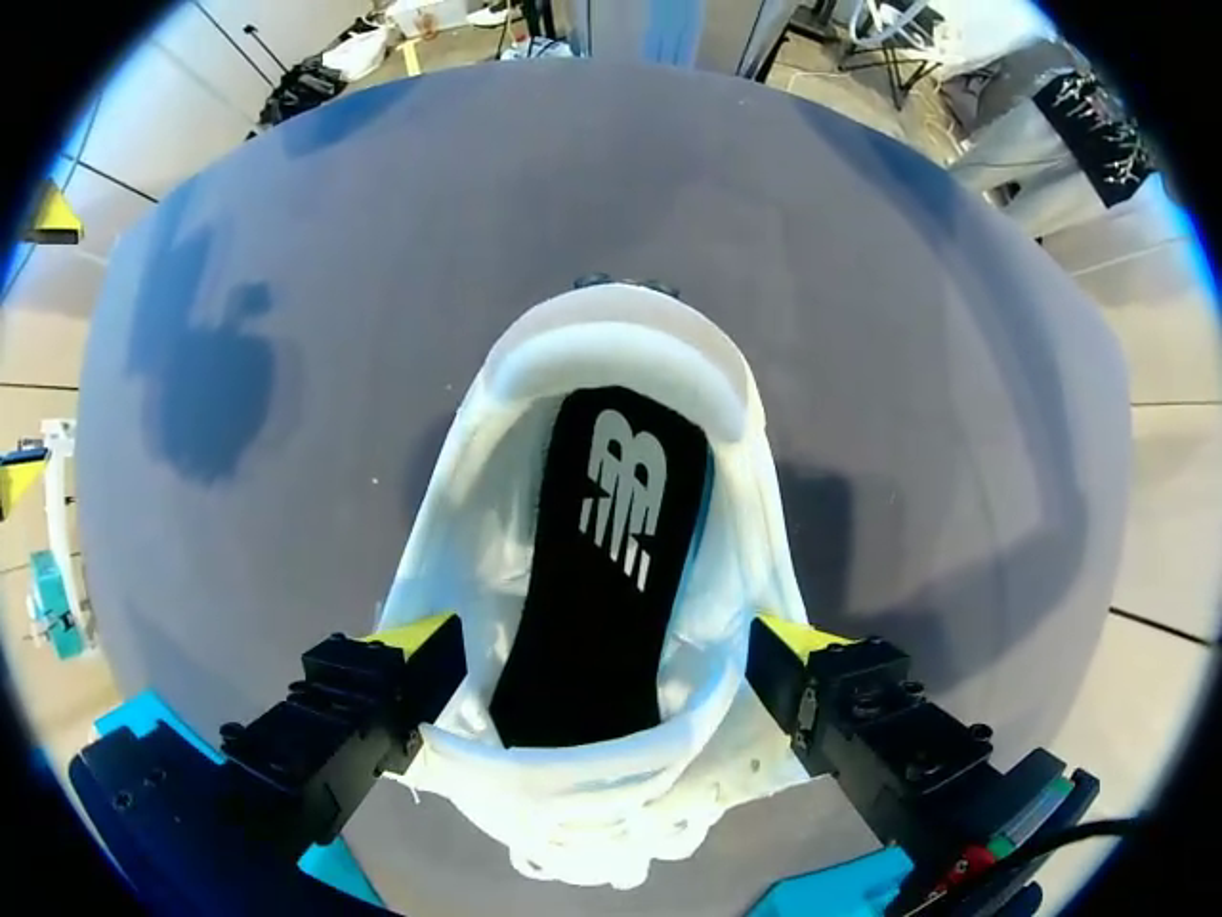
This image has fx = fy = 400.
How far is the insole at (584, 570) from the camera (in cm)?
14.4
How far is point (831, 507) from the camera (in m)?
0.18
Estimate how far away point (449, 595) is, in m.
0.10
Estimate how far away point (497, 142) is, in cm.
17.4
